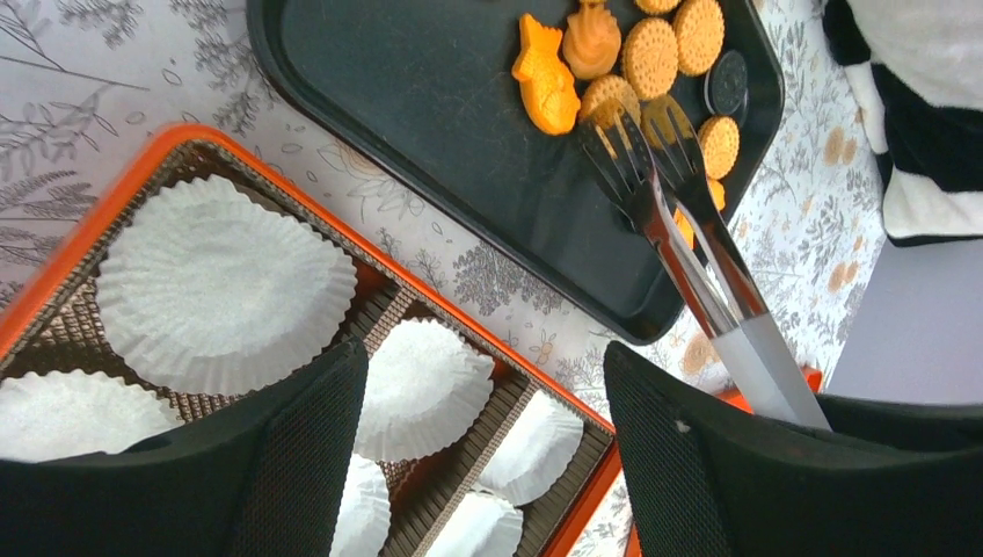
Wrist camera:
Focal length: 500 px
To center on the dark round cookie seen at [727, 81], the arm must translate right.
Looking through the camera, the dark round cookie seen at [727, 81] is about thirty-six centimetres away.
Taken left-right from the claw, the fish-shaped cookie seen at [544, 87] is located three centimetres right.
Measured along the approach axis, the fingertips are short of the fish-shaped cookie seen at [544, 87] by seventeen centimetres.
